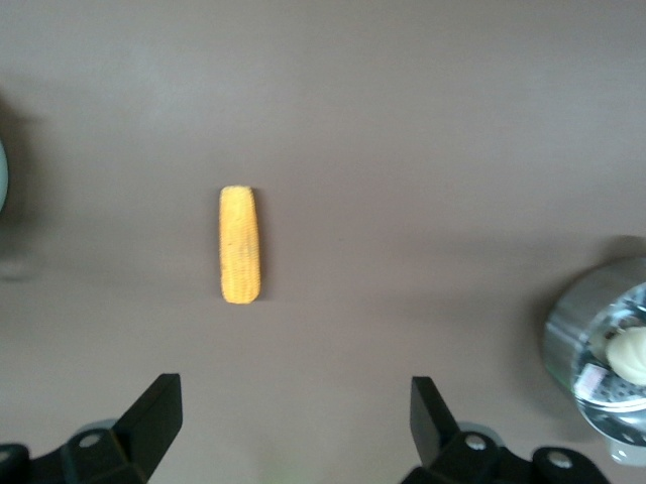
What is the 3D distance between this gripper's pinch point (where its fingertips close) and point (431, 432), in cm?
6.2

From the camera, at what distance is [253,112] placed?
1.631 feet

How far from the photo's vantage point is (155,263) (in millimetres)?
550

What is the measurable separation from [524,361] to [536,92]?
1.213ft

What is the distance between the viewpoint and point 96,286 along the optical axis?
56.2 cm

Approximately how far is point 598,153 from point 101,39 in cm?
64.3

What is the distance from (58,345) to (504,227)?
26.42 inches

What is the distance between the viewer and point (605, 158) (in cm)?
49.3

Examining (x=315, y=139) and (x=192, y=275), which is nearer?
(x=315, y=139)

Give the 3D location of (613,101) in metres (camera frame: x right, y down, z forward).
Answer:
(0.355, -0.176, 0.477)

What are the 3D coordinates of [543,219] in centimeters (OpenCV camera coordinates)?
(28.9, -3.2, 51.4)

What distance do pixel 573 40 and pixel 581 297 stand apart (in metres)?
0.319

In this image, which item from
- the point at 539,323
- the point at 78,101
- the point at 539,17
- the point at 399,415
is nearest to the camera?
the point at 539,17

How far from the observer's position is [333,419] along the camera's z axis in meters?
0.599

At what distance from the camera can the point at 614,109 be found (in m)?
0.480

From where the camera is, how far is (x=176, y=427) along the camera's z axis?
14.6cm

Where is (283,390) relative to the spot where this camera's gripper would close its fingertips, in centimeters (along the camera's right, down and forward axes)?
(-5.4, 16.4, 42.7)

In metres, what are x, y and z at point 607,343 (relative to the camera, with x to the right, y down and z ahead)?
(0.403, 0.143, 0.553)

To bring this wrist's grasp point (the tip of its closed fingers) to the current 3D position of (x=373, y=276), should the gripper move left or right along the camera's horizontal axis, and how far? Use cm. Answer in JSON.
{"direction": "right", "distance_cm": 7.8}

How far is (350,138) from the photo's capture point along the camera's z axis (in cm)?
50.0

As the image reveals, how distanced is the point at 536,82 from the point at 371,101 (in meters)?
0.202

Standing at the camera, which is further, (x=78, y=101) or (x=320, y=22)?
(x=78, y=101)

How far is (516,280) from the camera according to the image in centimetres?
53.5

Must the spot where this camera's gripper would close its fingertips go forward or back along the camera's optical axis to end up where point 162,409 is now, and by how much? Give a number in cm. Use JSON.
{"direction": "back", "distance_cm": 3.2}

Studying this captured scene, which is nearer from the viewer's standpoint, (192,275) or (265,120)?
(265,120)

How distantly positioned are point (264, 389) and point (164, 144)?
0.381 metres

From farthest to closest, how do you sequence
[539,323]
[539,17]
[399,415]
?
[399,415], [539,323], [539,17]
